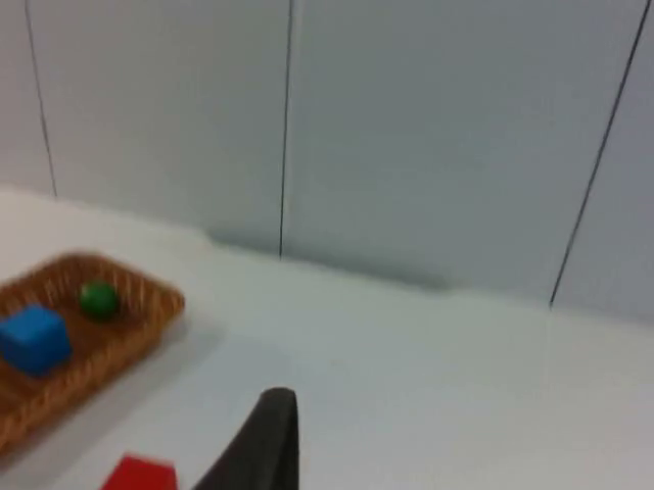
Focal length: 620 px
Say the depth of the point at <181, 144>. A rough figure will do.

0.91 m

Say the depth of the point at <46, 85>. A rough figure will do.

0.92 m

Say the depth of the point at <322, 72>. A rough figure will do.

0.79 m

